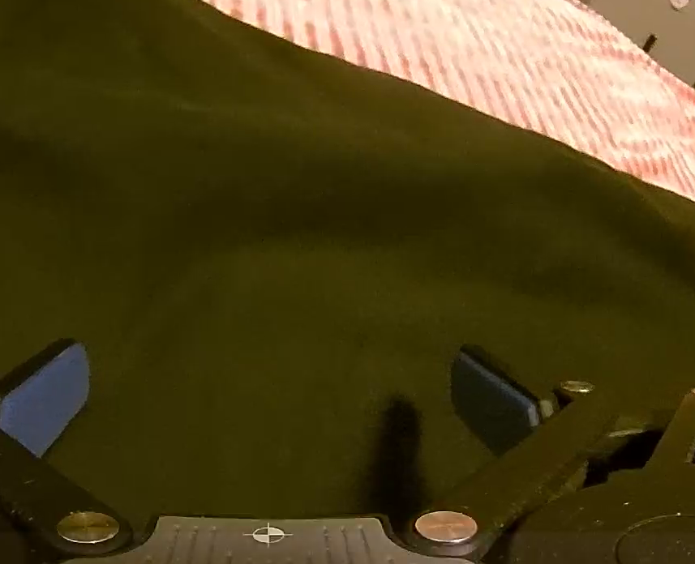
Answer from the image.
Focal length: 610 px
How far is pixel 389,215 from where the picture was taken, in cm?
20.2 cm.
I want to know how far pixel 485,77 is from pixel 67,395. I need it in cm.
29.1 cm.
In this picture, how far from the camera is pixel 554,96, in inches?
14.2 in.
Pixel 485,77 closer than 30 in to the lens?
Yes.
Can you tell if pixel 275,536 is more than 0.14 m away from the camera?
No.
